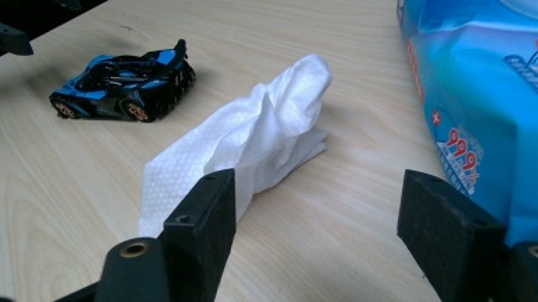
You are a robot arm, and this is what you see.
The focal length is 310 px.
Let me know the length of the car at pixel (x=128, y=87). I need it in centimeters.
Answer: approximately 13.2cm
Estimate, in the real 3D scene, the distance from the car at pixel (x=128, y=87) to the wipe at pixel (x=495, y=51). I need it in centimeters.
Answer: approximately 23.5cm
